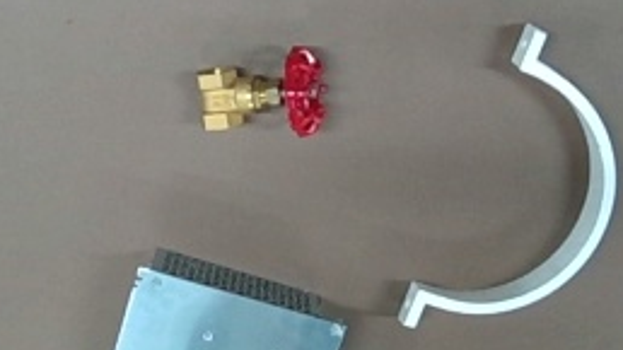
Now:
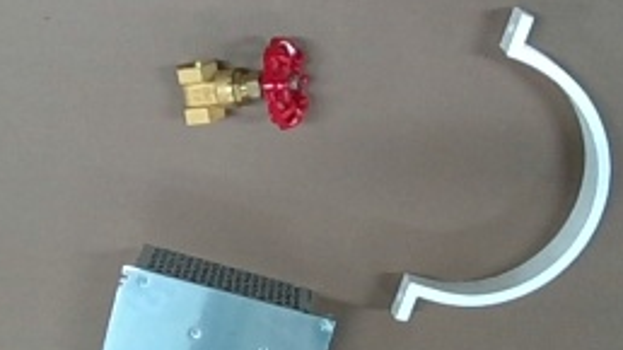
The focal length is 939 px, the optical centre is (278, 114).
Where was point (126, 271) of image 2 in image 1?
[142, 273]
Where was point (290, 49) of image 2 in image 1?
[310, 58]
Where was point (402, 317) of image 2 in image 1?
[409, 324]
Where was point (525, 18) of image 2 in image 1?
[538, 34]
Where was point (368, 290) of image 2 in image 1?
[376, 297]
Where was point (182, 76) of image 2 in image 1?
[202, 81]
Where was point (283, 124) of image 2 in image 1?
[301, 131]
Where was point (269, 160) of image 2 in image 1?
[283, 167]
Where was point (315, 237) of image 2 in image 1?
[326, 244]
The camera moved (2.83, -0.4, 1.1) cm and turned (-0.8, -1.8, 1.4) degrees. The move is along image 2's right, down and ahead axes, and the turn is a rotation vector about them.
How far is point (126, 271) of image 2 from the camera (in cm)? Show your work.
In image 1: (142, 273)
Lens distortion: small
With the camera's turn undone = (142, 273) rotated by (0.8, 1.8, -1.4) degrees = (176, 262)
Parallax in x = 176 - 126 = 50 px
Pixels from centre = 176 - 278 = -102 px
Depth = (focal length × move right - pixels from centre × move ahead) / parallax = (939 × 2.83 - (-102) × 1.1) / 50 = (2657.37 - (-112.2)) / 50 = 2769.57 / 50 = 55.4 cm
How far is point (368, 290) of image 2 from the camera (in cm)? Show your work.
In image 1: (376, 297)
Lens distortion: small
With the camera's turn undone = (376, 297) rotated by (0.8, 1.8, -1.4) degrees = (410, 281)
Parallax in x = 410 - 368 = 42 px
Pixels from centre = 410 - 278 = 132 px
Depth = (focal length × move right - pixels from centre × move ahead) / parallax = (939 × 2.83 - 132 × 1.1) / 42 = (2657.37 - 145.2) / 42 = 2512.17 / 42 = 59.8 cm
